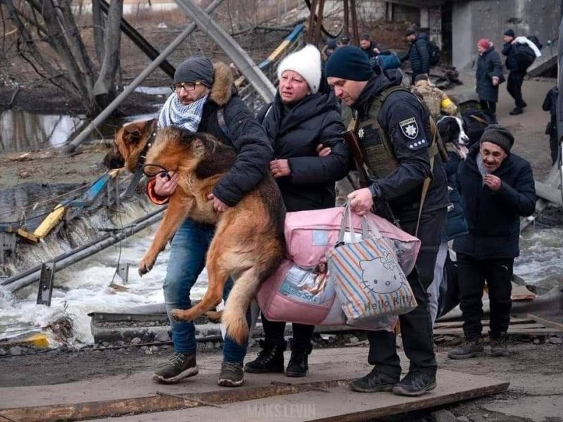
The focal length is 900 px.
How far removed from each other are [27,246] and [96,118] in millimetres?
9759

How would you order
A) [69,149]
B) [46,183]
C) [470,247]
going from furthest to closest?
[69,149] → [46,183] → [470,247]

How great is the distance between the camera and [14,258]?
9664 mm

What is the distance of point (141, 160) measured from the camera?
469 centimetres

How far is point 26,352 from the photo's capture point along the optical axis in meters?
6.90

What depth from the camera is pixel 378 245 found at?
4199 mm

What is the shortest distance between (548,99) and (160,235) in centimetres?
1161

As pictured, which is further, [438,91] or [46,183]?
[46,183]

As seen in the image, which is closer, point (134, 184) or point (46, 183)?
point (134, 184)

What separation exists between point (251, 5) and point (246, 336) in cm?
2410

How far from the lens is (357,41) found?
62.6 ft

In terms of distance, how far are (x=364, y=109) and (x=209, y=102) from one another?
819mm

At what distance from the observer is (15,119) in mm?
23172

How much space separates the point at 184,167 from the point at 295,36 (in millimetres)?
17593

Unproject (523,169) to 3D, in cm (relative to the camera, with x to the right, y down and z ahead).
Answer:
(173, -30, 639)

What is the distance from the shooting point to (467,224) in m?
6.48

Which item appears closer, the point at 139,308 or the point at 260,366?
the point at 260,366

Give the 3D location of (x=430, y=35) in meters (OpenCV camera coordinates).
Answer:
(4.21, -4.96, 25.34)

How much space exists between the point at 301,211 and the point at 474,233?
7.08ft

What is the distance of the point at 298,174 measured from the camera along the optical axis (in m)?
4.76

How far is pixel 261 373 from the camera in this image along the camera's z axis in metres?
5.09

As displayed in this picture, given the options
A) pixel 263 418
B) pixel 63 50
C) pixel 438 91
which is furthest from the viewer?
pixel 63 50

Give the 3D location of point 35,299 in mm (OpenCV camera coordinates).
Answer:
(-2417, 868, 8812)
